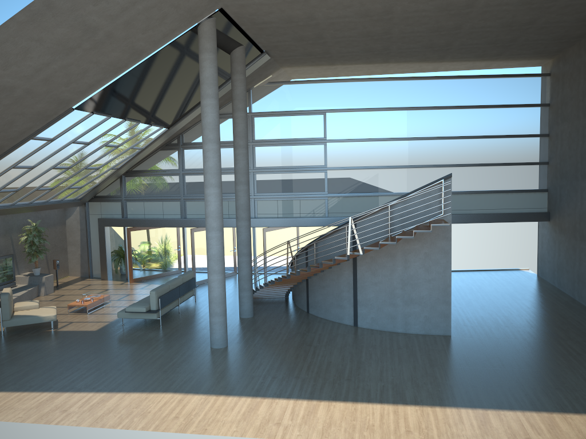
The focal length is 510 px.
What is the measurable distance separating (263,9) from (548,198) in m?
11.4

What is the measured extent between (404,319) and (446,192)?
9.94 feet

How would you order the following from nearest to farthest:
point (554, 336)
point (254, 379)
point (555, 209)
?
point (254, 379) → point (554, 336) → point (555, 209)

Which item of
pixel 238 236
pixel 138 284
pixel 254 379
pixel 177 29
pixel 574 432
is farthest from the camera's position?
pixel 138 284

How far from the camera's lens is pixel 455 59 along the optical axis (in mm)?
15647

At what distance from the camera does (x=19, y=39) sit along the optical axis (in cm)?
777

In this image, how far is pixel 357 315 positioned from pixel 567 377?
15.2 feet

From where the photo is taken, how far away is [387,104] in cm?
1637

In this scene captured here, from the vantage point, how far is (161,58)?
1092 centimetres

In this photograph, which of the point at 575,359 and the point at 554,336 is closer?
the point at 575,359

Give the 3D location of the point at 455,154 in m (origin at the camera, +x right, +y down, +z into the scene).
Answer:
(5.27, -2.11, 16.49)

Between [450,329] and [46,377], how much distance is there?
8381mm

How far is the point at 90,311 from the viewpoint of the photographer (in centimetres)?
1429

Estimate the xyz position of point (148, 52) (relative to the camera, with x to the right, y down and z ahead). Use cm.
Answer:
(-298, -344, 1045)

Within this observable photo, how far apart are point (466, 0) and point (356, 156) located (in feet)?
22.4

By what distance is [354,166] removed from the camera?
652 inches

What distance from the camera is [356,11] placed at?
10.8 meters

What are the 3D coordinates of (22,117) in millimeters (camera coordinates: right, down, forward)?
(-5440, -2055, 10210)

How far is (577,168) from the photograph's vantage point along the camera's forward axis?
1405 centimetres

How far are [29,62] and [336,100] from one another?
9.90m

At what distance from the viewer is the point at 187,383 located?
9130 millimetres

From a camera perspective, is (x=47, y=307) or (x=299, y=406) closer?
(x=299, y=406)

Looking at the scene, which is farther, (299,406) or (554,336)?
(554,336)
